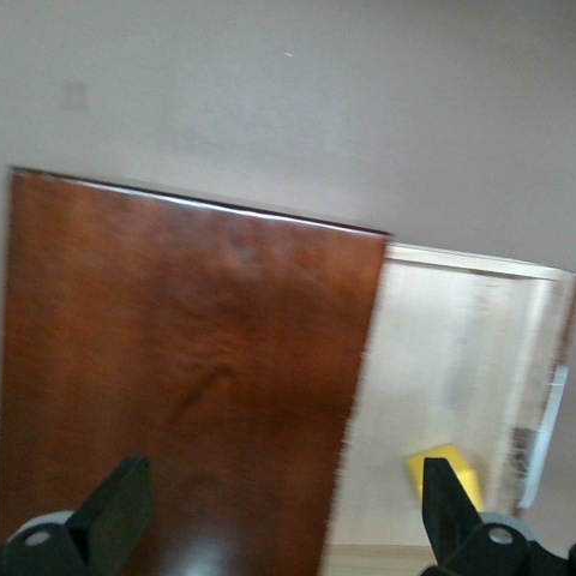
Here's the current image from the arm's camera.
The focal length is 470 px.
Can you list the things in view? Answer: A dark brown wooden surface, an open pale drawer, a yellow object, a plain grey surface and two black gripper fingers are in view.
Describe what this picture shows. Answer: A robot's gripper is above a piece of brown wooden furniture with an open, light-coloured drawer that has a yellow object inside.
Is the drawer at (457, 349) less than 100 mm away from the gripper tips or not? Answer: no
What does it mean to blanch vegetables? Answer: Boil briefly, then cool in ice water
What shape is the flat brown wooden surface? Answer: Roughly rectangular
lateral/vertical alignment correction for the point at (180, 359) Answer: left by 87 mm, up by 1 mm
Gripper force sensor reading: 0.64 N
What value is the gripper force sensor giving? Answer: The gripper force sensor reads 0.64 N.
